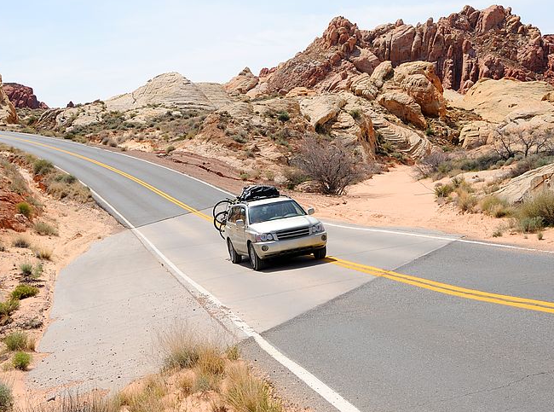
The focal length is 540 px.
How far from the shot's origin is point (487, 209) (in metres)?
17.6

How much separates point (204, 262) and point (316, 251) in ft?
13.6

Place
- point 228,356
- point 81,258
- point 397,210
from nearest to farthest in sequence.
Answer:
point 228,356, point 81,258, point 397,210

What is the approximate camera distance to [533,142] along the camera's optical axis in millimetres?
31533

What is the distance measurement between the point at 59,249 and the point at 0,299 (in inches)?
326

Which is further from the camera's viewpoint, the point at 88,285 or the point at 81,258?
the point at 81,258

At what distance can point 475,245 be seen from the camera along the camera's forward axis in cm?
1290

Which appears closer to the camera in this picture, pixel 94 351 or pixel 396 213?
pixel 94 351

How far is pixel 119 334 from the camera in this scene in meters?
9.97

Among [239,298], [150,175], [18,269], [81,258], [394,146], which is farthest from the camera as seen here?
[394,146]

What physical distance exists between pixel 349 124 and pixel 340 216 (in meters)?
33.2

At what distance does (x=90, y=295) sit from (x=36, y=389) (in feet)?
22.0

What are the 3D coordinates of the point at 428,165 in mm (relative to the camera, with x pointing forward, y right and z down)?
(39096, 11143, -2954)

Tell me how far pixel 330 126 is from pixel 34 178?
2885cm

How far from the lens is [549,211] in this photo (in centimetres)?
1394

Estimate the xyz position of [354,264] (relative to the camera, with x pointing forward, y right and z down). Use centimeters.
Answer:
(1236, 179, 136)

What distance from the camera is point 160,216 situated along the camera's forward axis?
2764cm

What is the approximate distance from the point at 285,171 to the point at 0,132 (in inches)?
1901

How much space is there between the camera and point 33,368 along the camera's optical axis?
358 inches

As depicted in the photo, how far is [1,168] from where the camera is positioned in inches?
1172

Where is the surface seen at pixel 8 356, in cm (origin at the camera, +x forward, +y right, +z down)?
(989, -481, 271)

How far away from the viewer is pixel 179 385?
618 cm

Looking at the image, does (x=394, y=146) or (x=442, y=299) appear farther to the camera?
(x=394, y=146)
